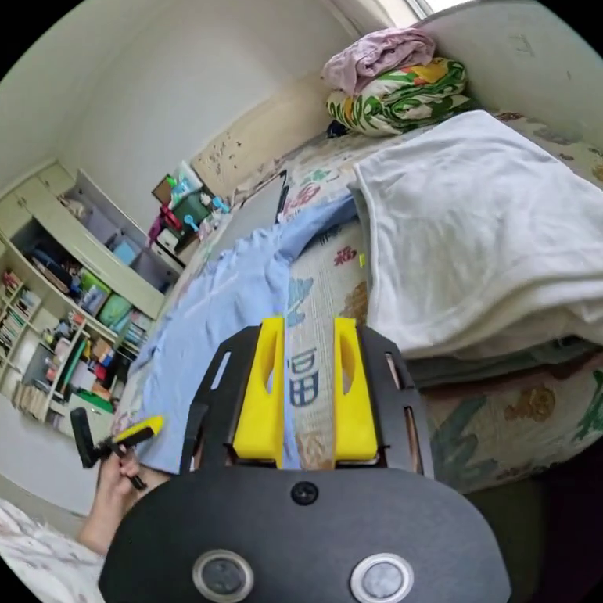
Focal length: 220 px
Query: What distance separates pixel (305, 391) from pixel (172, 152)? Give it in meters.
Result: 3.95
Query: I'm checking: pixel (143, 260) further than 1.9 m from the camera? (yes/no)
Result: Yes.
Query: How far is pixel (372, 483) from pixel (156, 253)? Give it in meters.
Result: 4.11
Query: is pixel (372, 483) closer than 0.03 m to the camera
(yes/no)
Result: No.
